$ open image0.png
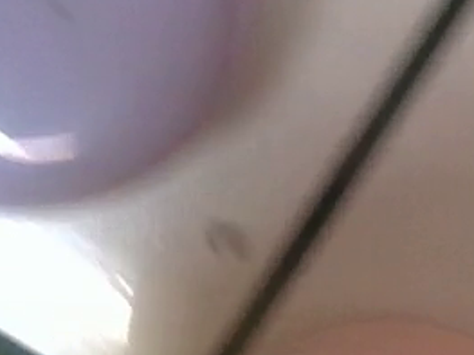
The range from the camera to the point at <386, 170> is 0.088 m.
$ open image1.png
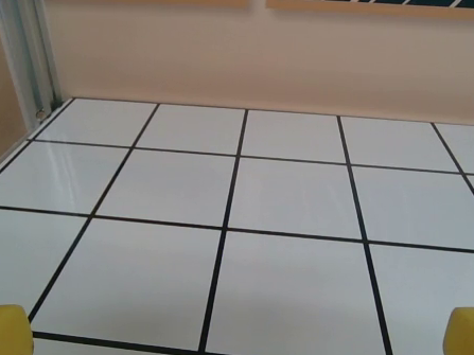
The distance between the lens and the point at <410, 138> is 0.423 m.
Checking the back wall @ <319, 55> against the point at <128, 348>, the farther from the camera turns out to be the back wall @ <319, 55>.
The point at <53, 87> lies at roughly 0.510 m from the camera.
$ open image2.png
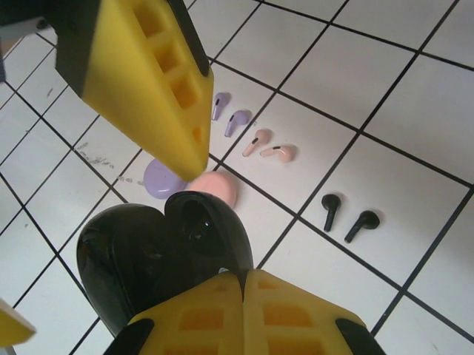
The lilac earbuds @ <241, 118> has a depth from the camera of 0.313 m.
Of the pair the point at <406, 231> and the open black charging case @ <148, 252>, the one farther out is the point at <406, 231>.
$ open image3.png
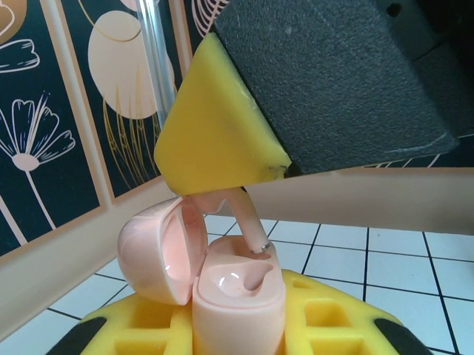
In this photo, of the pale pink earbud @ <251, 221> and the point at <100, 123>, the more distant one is the point at <100, 123>.
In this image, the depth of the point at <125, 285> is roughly 0.540 m.
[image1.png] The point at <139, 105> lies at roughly 0.470 m from the camera.
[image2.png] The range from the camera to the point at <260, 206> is 0.282 m.
